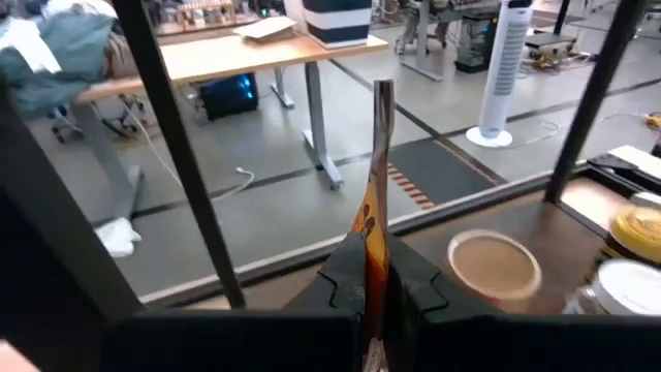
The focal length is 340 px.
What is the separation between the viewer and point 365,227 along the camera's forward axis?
0.10 metres

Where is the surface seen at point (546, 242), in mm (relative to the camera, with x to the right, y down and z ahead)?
(343, 86, 531)

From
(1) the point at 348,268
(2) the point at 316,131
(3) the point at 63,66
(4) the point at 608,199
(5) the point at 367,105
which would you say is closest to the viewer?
(1) the point at 348,268

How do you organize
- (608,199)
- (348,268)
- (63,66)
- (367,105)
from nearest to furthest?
(348,268) → (608,199) → (63,66) → (367,105)

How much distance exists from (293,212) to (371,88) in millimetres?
1949

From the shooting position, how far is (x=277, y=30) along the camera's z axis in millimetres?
1804

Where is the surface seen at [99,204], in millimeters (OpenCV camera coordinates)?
(-1426, 93, 2029)

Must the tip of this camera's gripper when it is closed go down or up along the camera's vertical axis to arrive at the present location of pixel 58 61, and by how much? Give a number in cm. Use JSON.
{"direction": "up", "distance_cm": 50.0}

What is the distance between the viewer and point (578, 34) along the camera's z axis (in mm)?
3792

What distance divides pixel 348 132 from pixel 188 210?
1306mm

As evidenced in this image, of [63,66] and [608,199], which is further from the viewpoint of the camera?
[63,66]

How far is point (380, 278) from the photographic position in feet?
0.27

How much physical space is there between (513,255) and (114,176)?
7.166 ft

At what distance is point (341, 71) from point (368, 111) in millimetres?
1149

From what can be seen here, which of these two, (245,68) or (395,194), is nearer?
(245,68)

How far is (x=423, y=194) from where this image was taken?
194.1 centimetres

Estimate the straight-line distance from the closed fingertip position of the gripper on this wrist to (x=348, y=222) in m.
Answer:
1.70

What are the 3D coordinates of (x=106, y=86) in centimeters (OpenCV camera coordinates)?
(-93.6, -42.5, 137.3)

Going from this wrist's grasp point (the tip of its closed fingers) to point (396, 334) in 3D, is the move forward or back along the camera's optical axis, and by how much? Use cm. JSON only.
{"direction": "back", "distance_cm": 3.7}

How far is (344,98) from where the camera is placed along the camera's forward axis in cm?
320.6

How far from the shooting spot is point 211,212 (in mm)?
292

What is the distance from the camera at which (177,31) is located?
8.445ft

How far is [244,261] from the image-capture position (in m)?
1.62

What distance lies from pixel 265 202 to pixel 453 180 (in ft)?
3.75

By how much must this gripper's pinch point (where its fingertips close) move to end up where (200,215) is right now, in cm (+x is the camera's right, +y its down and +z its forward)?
(-12.5, 0.4, 18.1)

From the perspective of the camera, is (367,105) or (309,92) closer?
(309,92)

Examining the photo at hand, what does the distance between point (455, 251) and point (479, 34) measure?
379.9cm
